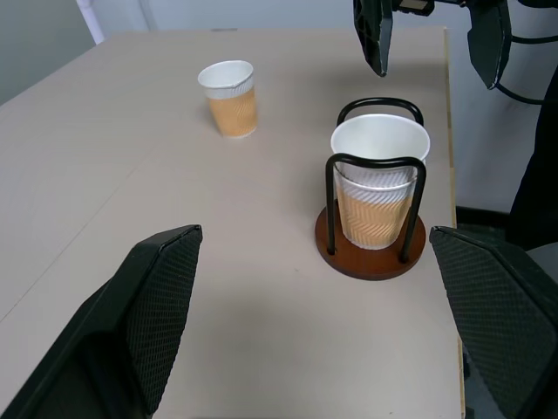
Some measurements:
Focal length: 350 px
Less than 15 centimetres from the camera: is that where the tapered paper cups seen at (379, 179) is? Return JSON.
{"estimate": false}

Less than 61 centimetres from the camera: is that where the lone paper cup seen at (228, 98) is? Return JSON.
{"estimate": true}

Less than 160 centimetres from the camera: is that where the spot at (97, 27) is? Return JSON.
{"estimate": true}

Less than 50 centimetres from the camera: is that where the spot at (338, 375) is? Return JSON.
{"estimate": true}

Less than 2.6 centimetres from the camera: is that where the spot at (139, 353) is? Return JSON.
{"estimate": false}

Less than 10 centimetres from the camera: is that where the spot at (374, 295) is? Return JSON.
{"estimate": false}

